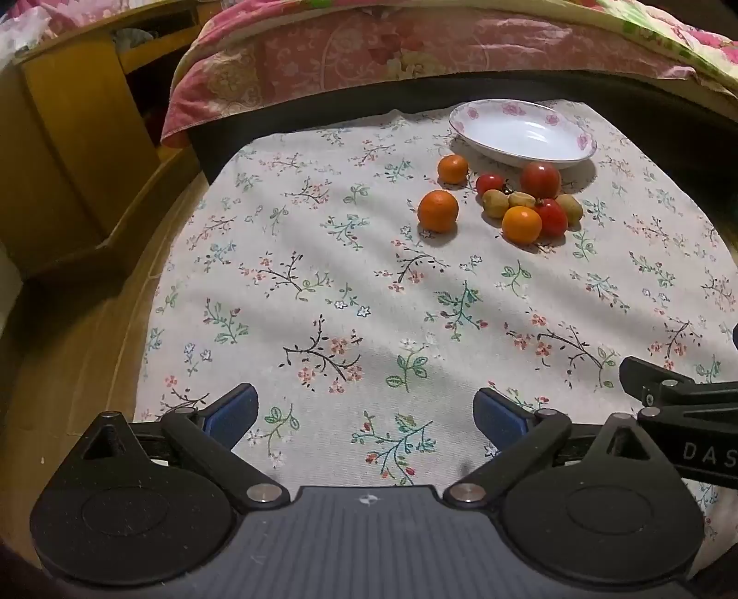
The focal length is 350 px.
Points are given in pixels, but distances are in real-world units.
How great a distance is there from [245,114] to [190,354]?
1.228 ft

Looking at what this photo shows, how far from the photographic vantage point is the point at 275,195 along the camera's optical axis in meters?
0.34

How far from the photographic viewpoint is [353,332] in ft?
0.80

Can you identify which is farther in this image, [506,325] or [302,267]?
[302,267]

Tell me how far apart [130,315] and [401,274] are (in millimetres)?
707

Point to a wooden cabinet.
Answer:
(69,151)

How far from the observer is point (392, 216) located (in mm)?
315

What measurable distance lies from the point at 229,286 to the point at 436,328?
0.593ft

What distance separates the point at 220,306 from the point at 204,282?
4.1 centimetres

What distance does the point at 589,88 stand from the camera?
1.361ft

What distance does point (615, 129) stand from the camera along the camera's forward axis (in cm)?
39.6

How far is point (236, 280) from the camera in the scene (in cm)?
28.7

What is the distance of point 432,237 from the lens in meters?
0.29

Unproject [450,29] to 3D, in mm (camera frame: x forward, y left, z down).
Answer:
(362, -111, -406)

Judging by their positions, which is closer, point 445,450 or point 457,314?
point 445,450

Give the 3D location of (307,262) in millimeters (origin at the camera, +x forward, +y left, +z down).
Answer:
(289, 56, -42)

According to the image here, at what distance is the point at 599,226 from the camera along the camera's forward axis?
0.927ft
